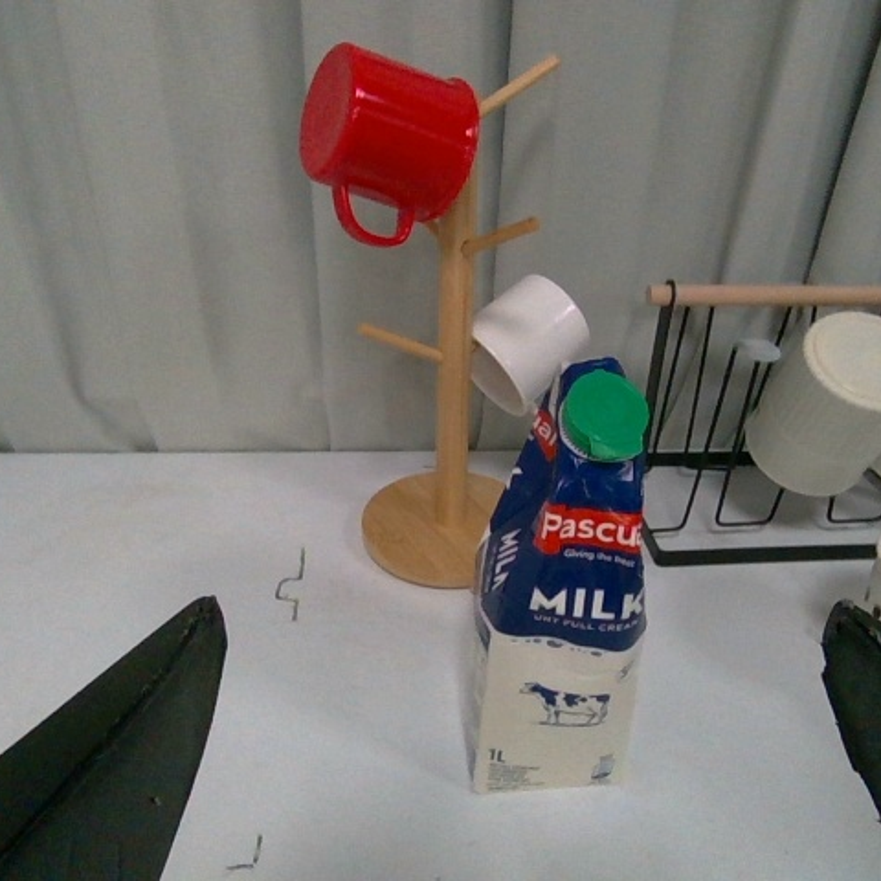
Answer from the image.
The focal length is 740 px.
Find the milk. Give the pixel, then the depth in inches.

(564, 588), 10.8 inches

